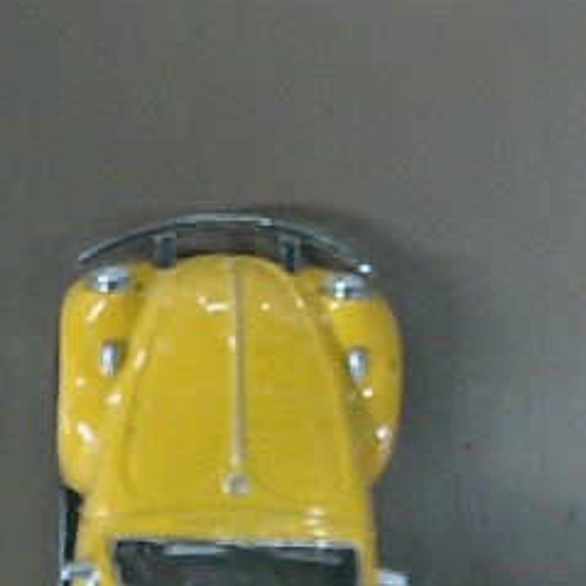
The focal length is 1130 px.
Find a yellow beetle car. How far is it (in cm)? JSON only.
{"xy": [226, 403], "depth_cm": 14.6}
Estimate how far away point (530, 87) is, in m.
0.182
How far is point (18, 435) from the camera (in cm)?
18.3
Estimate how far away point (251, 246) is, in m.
0.181
